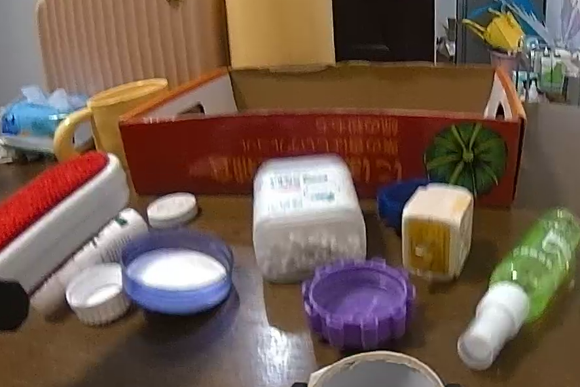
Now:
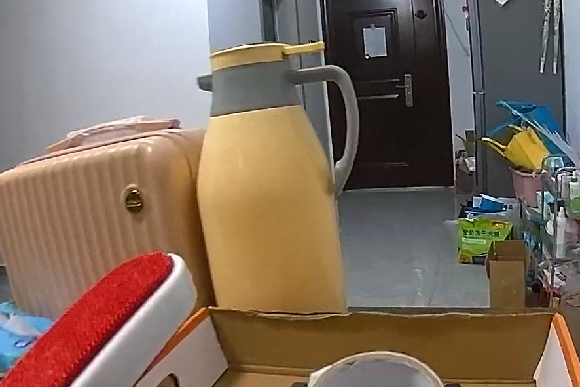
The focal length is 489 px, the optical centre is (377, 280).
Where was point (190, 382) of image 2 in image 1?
[211, 113]
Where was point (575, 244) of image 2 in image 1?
hidden
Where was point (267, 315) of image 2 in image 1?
[277, 70]
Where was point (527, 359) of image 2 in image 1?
[476, 104]
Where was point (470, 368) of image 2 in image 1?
[432, 110]
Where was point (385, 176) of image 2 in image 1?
[366, 58]
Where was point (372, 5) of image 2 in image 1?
out of view
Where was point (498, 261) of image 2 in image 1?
hidden
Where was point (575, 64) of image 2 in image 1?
out of view
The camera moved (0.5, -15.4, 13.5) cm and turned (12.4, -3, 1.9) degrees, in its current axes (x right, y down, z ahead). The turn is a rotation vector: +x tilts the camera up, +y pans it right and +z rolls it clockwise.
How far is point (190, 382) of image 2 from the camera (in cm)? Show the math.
Match in image 1: (211, 113)
Lens distortion: too large to triangulate
Estimated depth ≈ 40.0 cm
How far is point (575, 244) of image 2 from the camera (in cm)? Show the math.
Match in image 1: hidden, so can't triangulate
Estimated depth ≈ 191.8 cm
